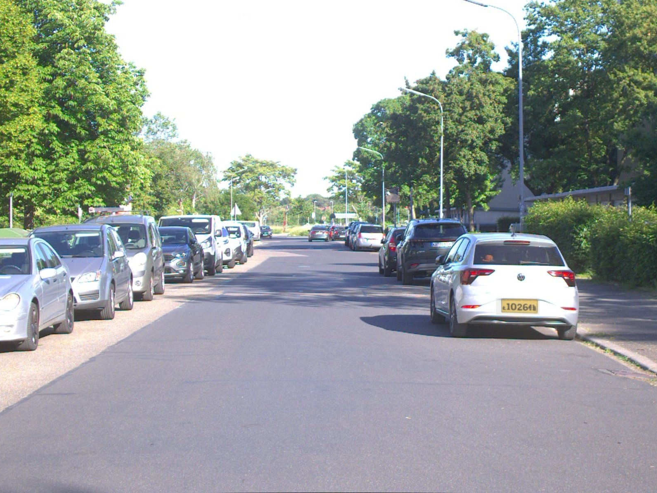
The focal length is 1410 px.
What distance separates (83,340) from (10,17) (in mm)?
25332

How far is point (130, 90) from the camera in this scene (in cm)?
4957

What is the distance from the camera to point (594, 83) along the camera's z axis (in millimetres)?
79454

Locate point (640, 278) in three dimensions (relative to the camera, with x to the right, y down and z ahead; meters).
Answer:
(6.89, 0.71, 31.11)

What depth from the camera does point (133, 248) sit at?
25477 mm

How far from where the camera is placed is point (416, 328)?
2051cm

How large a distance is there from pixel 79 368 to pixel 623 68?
6153cm

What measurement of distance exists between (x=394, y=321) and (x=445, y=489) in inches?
541

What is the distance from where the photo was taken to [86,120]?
48413mm

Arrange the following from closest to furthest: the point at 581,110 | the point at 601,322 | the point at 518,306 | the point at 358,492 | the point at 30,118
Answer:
the point at 358,492, the point at 518,306, the point at 601,322, the point at 30,118, the point at 581,110

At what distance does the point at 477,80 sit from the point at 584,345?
6109cm

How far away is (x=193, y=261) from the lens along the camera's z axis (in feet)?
124

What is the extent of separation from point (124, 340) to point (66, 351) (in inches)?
51.9

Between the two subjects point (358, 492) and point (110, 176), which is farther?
point (110, 176)

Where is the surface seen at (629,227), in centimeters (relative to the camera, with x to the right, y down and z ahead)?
(675, -42, 3157)

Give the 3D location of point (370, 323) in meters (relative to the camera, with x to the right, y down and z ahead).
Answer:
(0.64, 1.17, 21.39)

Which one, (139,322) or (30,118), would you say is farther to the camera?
(30,118)

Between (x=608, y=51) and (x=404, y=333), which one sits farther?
(x=608, y=51)

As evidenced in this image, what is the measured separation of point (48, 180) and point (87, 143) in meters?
2.59

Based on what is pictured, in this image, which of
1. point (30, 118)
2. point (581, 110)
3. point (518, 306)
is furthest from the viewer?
point (581, 110)

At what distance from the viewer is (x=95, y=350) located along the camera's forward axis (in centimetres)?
1736

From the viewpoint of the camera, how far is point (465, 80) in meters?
79.2

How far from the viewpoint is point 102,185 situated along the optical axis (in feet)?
159
